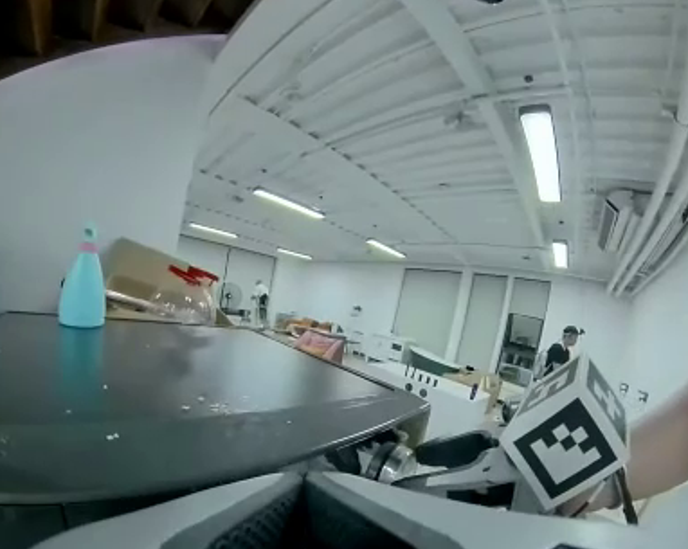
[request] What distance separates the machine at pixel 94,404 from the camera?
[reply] 0.13 m
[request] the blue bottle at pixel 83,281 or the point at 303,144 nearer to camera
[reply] The blue bottle at pixel 83,281
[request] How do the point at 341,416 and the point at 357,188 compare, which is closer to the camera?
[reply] The point at 341,416
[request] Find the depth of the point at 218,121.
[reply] 2.50 m
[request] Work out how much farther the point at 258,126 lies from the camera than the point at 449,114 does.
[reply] 0.49 m
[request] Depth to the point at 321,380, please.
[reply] 0.35 m
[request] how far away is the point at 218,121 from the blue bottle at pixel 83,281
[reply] 2.78 m
